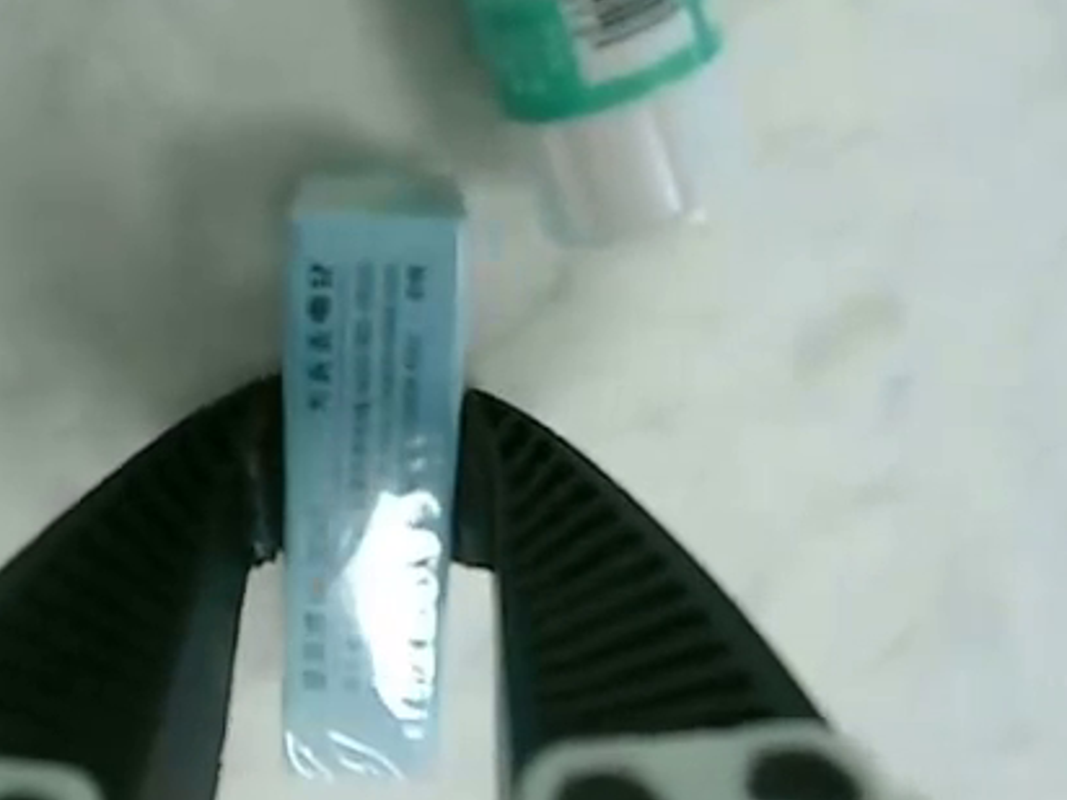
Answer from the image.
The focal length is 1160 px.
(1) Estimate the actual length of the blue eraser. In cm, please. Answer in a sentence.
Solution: My estimate is 6.5 cm.
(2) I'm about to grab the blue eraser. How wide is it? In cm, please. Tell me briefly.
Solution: Roughly 1.7 cm.
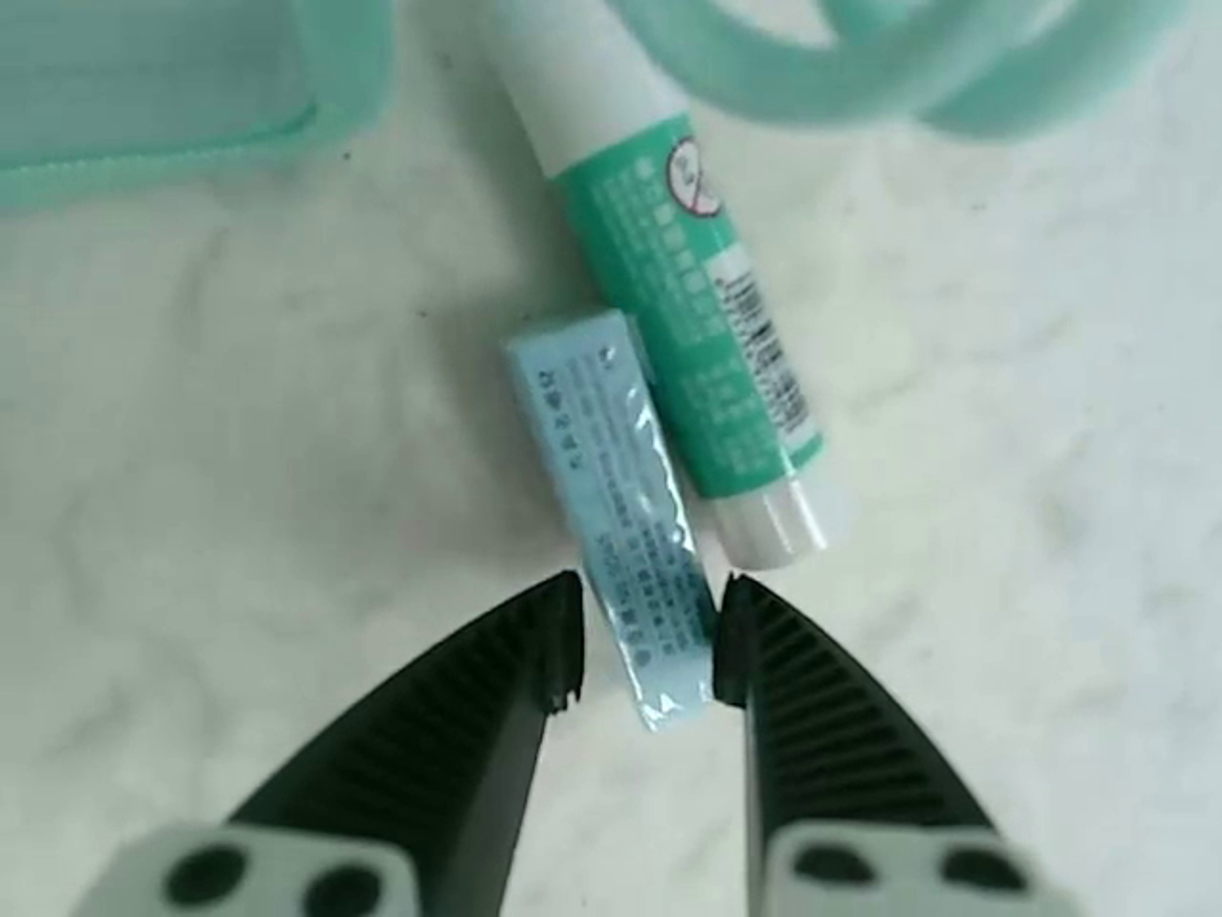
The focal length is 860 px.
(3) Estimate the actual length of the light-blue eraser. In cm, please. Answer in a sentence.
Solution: My estimate is 6.3 cm.
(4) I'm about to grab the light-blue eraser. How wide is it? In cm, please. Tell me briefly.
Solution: Roughly 1.7 cm.
